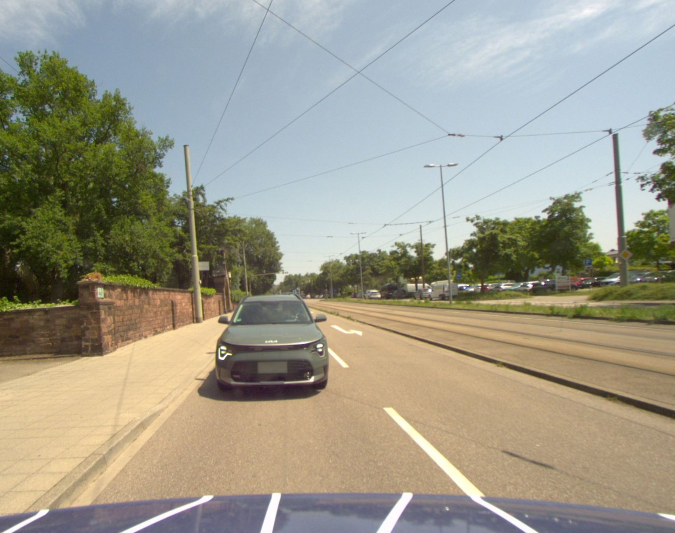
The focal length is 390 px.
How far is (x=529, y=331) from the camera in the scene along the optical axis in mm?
13704

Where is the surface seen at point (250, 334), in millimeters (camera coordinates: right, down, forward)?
(-1535, 1172, 6388)

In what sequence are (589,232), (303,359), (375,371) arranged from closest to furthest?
(303,359), (375,371), (589,232)

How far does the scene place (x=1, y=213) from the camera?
21.3 metres

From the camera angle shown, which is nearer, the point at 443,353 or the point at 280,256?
the point at 443,353

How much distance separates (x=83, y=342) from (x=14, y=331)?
2.24 meters

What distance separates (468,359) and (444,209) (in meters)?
21.1

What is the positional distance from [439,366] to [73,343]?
31.8 ft

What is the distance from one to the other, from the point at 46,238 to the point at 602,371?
2428 cm

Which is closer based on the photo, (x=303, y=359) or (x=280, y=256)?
(x=303, y=359)

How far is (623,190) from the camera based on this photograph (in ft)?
92.0

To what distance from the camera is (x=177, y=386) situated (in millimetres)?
6779

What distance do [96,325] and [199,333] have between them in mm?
6641

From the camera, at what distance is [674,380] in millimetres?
6855

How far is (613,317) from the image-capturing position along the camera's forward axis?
566 inches

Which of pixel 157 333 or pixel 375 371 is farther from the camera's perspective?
pixel 157 333

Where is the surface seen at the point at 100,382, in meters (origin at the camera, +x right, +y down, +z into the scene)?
(-4.85, 2.34, 7.05)

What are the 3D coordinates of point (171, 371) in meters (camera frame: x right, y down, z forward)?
(-3.77, 2.37, 8.08)

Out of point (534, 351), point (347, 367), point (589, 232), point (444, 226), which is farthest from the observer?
point (589, 232)

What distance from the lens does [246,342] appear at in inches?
230

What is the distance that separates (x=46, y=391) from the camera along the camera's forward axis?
20.4 feet

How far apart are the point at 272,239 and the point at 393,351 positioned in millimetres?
66804

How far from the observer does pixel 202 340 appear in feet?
43.8
